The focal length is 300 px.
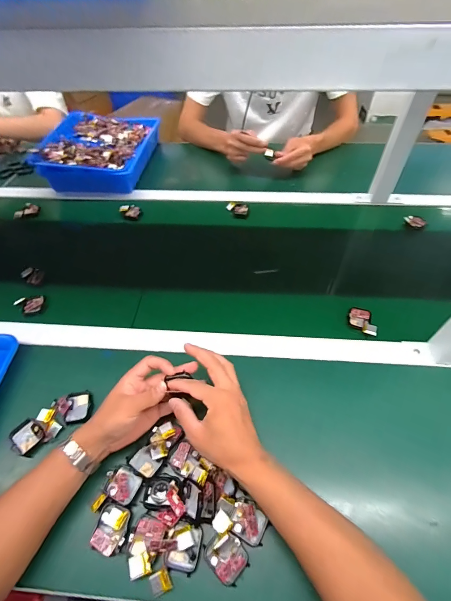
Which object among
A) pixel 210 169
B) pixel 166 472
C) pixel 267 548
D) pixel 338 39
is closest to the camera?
pixel 338 39

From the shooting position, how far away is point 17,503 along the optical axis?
32.4cm

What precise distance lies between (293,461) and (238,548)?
245 mm

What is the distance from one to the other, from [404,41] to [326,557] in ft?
1.40

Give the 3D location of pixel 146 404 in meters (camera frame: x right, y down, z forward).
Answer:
(-0.099, 0.132, 0.380)

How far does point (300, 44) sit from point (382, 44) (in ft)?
0.18

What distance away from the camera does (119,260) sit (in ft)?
3.63

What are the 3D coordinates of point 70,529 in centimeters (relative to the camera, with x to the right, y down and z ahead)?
(-18.3, 27.0, 35.5)

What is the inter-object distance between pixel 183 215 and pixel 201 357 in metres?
0.45

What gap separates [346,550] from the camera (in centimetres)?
28.0

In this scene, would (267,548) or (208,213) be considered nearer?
(267,548)

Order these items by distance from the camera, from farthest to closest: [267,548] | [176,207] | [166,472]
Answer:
1. [176,207]
2. [166,472]
3. [267,548]

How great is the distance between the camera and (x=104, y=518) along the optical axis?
0.36 metres

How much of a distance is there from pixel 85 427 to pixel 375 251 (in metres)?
0.75

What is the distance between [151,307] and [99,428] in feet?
0.80

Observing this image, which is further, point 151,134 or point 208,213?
point 151,134

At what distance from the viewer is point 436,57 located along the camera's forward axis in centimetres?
21.6

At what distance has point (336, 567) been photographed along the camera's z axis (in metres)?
0.28

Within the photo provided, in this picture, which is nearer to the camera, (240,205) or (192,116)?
(240,205)

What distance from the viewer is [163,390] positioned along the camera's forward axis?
15.36 inches

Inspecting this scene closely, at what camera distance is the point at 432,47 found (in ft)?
0.69

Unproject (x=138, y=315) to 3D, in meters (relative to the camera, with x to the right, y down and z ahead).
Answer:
(-0.161, 0.028, 0.554)

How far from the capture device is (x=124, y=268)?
44.01 inches
